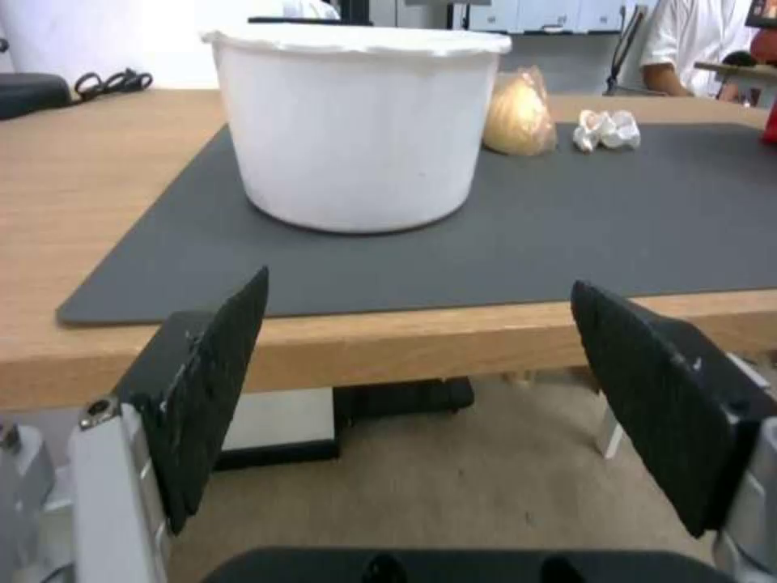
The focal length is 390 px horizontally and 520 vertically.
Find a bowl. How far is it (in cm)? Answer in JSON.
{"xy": [357, 129], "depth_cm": 23.3}
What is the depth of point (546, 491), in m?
1.10
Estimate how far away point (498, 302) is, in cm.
22.4
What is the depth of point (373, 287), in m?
0.23
